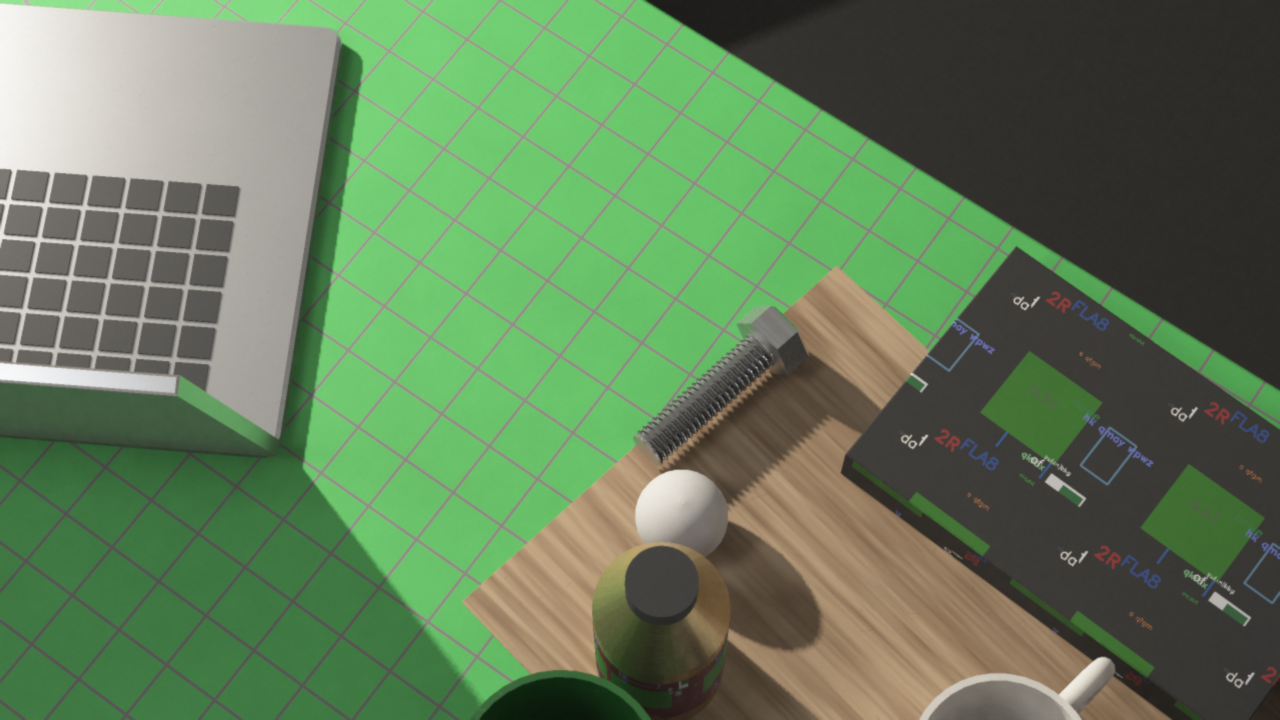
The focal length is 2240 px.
Operator: What distance is the ball located at (682, 511) from the camera at? Answer in cm. Round it. Just the number.
Robot: 101
Operator: how far away is the bolt located at (725, 381) from the camera in this shot
Answer in cm. Round it. Just the number.
Robot: 105
Operator: Quick one: the bottle located at (662, 628) or the surface at (74, 295), which is farther out from the camera?
Robot: surface at (74, 295)
Operator: camera to the surface at (1044, 237) distance pls
Answer in cm. Round it. Just the number.
Robot: 195
Operator: If I'm looking through this camera, how far away is the surface at (1022, 530)? Answer in cm. Round it. Just the number.
Robot: 102
Operator: When you look at this picture and think about how far things are from the camera, which would you say is nearer, the surface at (1116, 366) or the surface at (1274, 381)?
Robot: surface at (1116, 366)
Operator: What's the distance to the surface at (1034, 280) from the camera position? Answer in cm. Round it. Just the number.
Robot: 107
Operator: How far into the scene is the surface at (736, 703), counting from the camera? Answer in cm. Round it. Just the number.
Robot: 102
